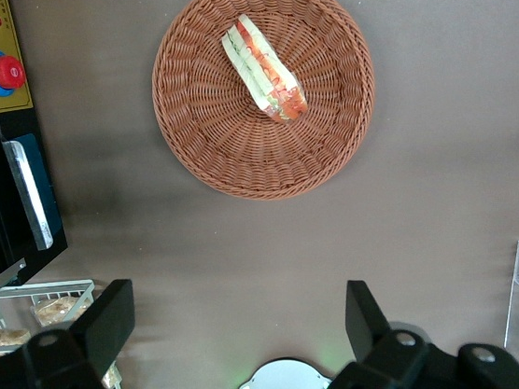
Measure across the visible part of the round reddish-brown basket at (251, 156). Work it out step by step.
Actual size ~ 28.9 cm
Edge pixels: (153, 87), (373, 87)
Size in the image = 373 - 153 = 220 px
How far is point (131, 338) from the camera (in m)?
0.676
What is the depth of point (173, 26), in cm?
45.8
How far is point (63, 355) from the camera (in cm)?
9.9
